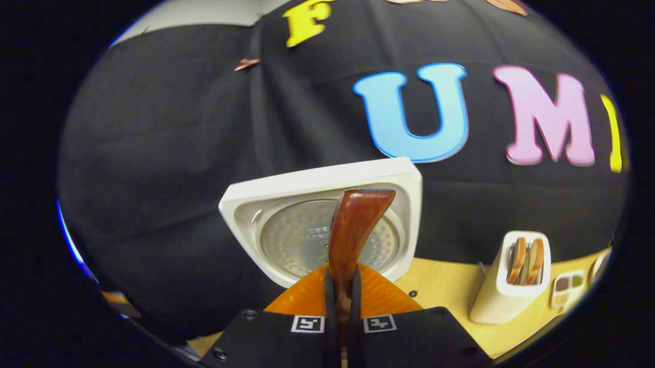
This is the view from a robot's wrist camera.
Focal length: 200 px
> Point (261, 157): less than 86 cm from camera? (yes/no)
yes
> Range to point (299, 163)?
approximately 63.3 cm
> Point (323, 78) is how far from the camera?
approximately 50.5 cm
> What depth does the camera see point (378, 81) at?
approximately 45.5 cm
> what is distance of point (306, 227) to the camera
approximately 21.2 cm
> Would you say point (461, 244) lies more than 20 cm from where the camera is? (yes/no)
yes
